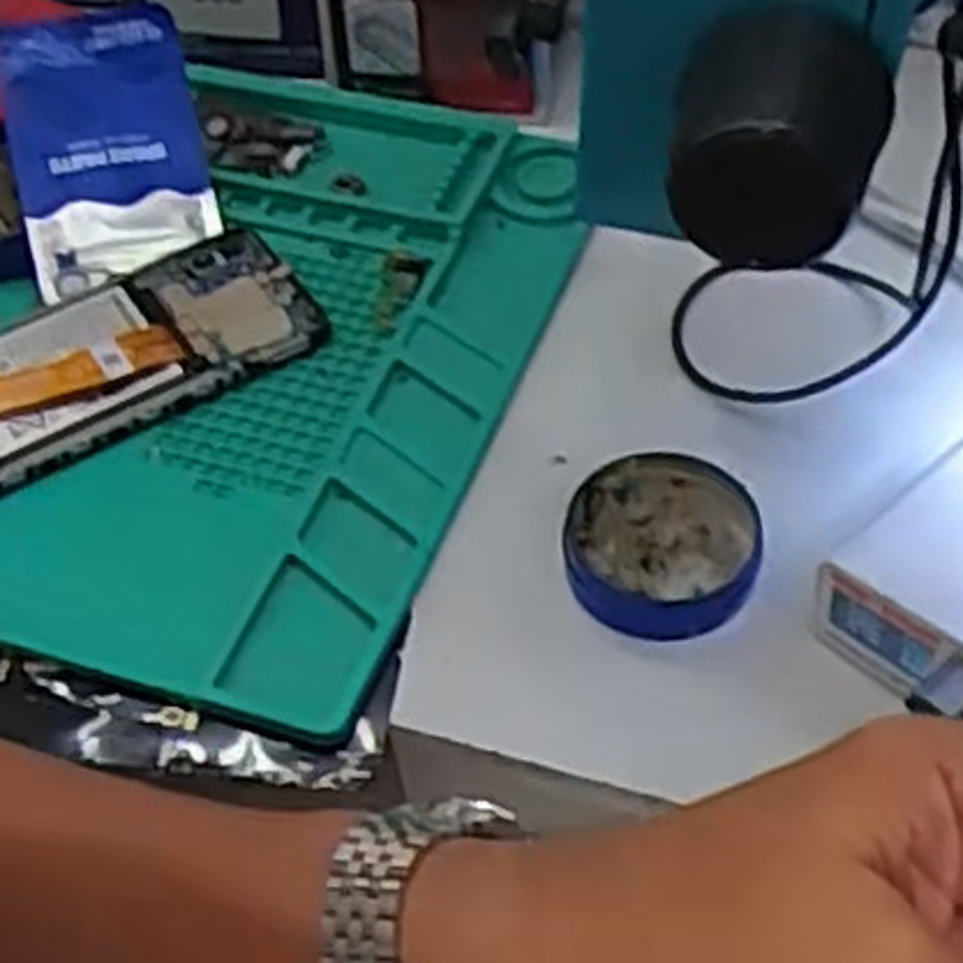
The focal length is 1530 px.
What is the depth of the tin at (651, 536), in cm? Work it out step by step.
Edge pixels: (562, 547), (763, 547)
Physical size ≈ 6.5 cm
Apparent size = 763 - 562 = 201 px
Depth = focal length × physical size / apparent size = 1530 × 6.5 / 201 = 49.5 cm
